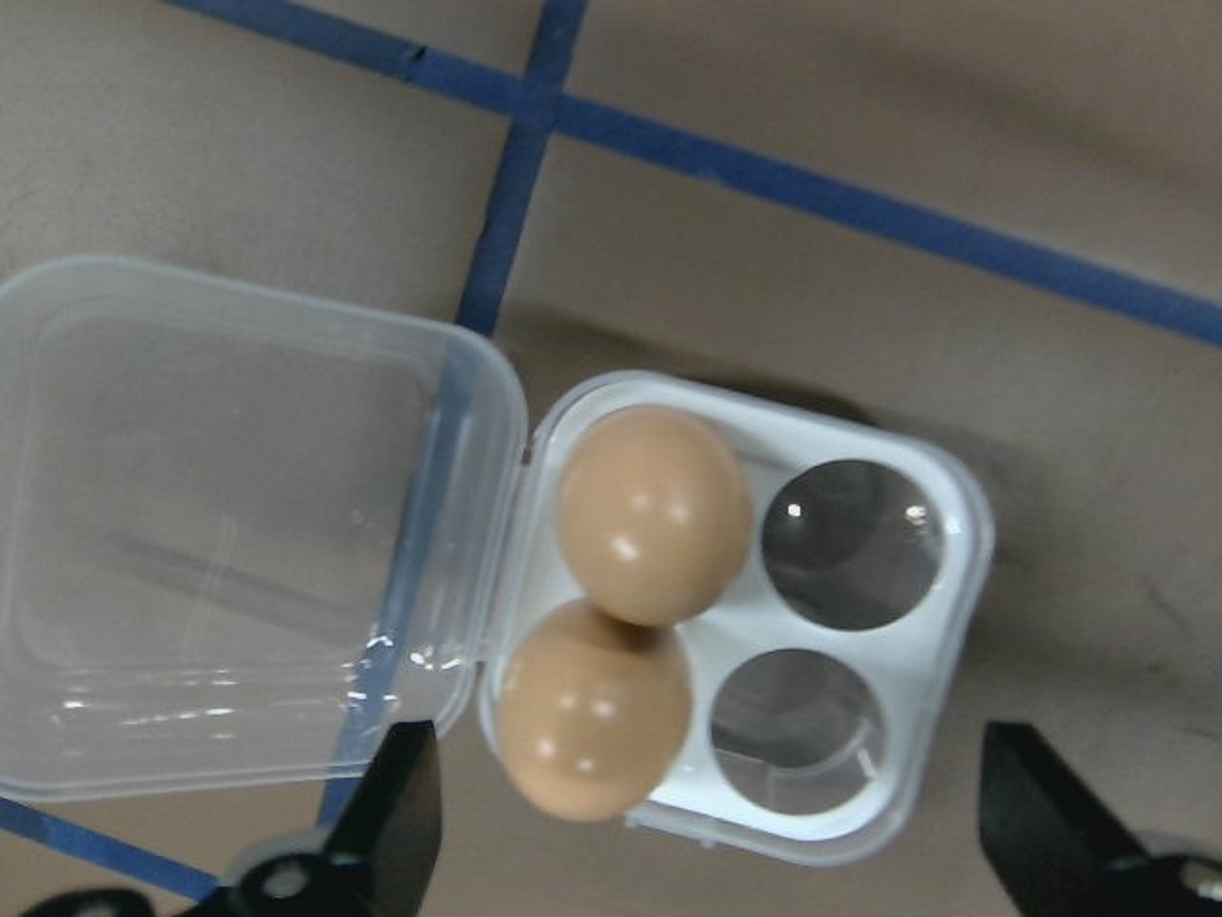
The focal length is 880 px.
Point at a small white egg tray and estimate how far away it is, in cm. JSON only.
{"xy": [955, 575], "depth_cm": 20.2}
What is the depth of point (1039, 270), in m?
0.218
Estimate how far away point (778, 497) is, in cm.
21.4
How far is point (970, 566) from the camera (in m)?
0.202
